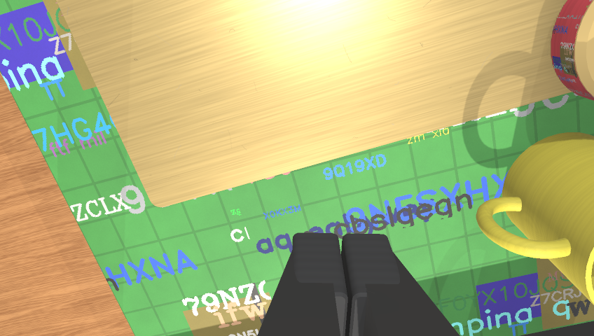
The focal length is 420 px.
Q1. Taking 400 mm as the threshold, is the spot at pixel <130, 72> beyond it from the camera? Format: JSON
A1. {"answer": false}

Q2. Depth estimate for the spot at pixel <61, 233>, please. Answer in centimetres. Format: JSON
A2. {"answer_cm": 118.2}

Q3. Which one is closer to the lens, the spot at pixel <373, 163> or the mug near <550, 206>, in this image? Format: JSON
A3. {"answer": "mug near <550, 206>"}

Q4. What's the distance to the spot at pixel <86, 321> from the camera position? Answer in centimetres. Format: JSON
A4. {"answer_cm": 128.8}

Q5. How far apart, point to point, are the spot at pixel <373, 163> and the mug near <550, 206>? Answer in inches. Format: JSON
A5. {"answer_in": 4.5}

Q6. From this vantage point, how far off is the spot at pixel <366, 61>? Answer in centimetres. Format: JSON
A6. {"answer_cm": 28.4}

